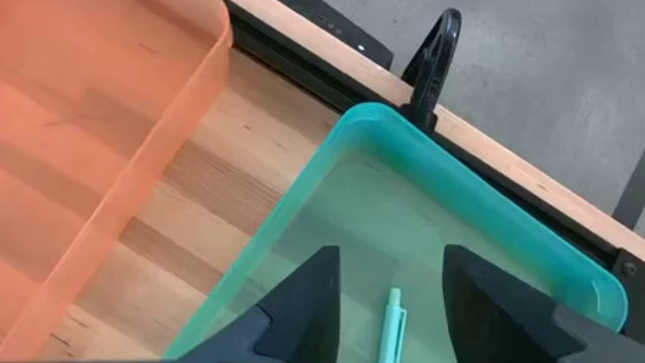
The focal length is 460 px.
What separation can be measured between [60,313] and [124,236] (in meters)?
0.055

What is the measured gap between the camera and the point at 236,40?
0.299 m

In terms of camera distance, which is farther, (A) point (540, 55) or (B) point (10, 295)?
(A) point (540, 55)

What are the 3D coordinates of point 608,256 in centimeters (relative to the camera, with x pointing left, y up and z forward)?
(-18.8, -4.9, 28.9)

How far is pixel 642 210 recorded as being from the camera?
121.5cm

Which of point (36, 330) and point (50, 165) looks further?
point (50, 165)

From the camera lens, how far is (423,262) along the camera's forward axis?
0.981 feet

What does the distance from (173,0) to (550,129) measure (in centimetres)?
118.3

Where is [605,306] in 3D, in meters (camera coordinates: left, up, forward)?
(-0.162, -0.071, 0.251)

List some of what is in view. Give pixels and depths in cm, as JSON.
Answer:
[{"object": "teal pen", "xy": [387, 355], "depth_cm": 28.4}, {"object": "black clamp", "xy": [431, 56], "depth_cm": 28.7}]

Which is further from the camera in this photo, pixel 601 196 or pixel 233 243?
pixel 601 196

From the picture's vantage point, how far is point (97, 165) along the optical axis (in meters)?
0.295

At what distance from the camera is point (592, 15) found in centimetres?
128.5

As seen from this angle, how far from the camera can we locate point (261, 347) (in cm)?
6.1

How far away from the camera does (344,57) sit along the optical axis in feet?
0.994

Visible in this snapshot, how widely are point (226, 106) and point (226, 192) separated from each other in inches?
2.20

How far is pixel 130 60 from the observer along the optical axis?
0.999 ft

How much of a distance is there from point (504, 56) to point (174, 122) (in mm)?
1186
